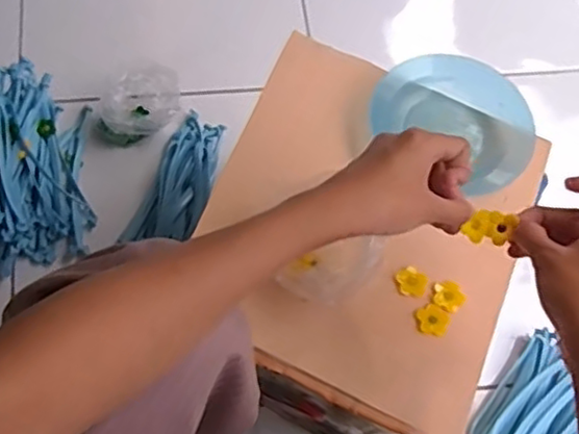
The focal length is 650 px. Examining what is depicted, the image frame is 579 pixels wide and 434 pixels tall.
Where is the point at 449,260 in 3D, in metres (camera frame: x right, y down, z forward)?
(0.119, 0.033, 0.531)

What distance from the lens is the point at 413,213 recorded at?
0.395 m

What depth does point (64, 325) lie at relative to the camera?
286 millimetres

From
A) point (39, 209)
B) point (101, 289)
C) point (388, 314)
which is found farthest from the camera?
point (39, 209)

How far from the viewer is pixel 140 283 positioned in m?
0.304

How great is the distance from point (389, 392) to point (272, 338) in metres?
0.091

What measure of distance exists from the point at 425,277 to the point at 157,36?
1.892 ft

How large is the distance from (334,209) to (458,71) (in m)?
0.262

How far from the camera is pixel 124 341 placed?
29.7 centimetres

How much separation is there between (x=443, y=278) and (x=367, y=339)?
7.9 cm

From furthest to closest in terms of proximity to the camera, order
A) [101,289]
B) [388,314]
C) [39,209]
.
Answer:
1. [39,209]
2. [388,314]
3. [101,289]

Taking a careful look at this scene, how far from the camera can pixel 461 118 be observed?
0.573 meters

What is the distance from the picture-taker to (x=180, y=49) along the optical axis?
36.00 inches

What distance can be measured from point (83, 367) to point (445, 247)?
0.329 metres

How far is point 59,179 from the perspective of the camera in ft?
2.401

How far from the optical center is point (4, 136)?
26.08 inches

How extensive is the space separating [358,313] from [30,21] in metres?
0.619

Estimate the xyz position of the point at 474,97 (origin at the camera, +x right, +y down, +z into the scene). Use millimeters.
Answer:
(148, -101, 569)

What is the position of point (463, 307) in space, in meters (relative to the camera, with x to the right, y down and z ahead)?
(0.127, 0.068, 0.519)

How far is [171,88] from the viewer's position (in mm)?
778

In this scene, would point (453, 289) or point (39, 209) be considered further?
point (39, 209)
